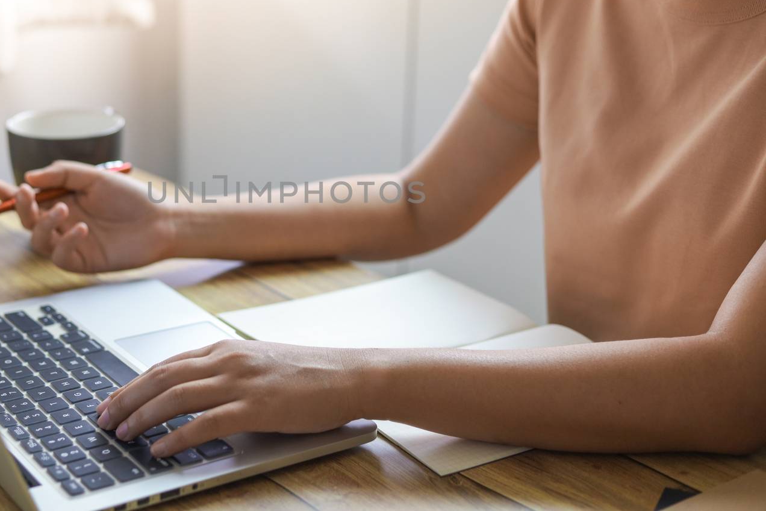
Relative to the camera, the orange pencil at 41,195 sits at a depth of 118 centimeters.
Judging by eye, the coffee mug at 62,138 is 126 centimeters from the camera.
The length of the coffee mug at 62,138 is about 9 centimeters.
